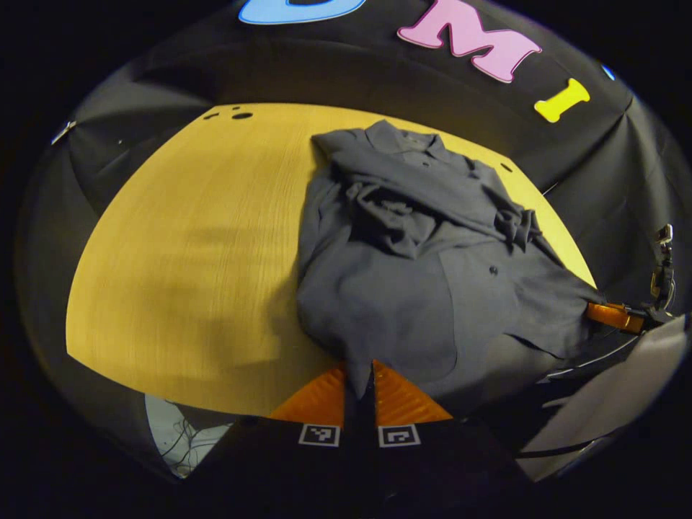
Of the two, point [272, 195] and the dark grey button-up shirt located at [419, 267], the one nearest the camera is the dark grey button-up shirt located at [419, 267].
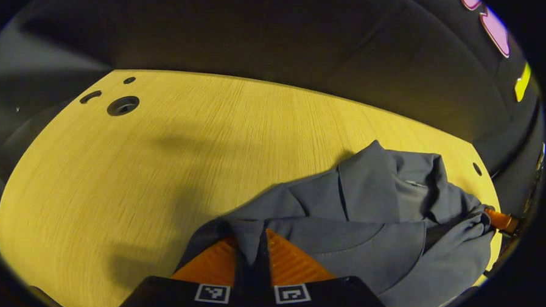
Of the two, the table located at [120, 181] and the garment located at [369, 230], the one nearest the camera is the table.
